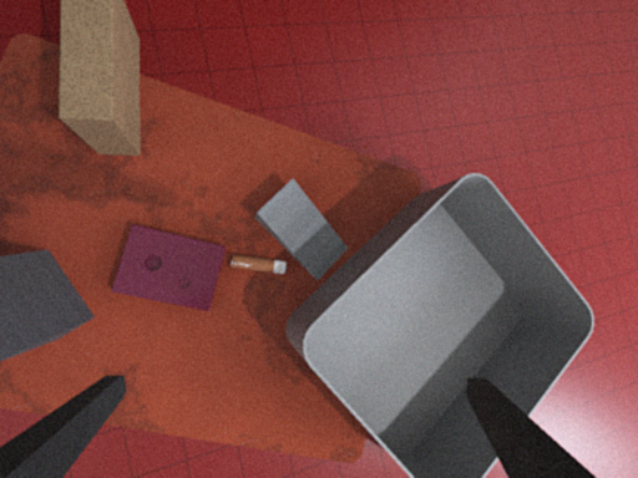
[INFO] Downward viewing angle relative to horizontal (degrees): 75°
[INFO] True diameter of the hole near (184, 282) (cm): 1 centimeter
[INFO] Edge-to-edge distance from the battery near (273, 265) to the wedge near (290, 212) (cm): 1 centimeter
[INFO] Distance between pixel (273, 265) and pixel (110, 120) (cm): 15 centimeters
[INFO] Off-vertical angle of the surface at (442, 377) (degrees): 90°
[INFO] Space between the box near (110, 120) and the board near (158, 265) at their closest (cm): 6 centimeters
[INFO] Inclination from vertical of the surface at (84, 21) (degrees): 90°
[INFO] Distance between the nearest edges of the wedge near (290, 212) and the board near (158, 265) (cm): 3 centimeters
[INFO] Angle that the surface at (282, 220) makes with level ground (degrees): 19°
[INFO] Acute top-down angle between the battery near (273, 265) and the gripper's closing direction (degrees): 7°
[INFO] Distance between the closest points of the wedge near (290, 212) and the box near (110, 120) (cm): 10 centimeters
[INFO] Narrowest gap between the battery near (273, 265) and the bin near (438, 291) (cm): 3 centimeters
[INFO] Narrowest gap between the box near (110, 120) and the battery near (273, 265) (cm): 11 centimeters
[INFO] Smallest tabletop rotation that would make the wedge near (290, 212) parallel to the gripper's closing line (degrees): 44°
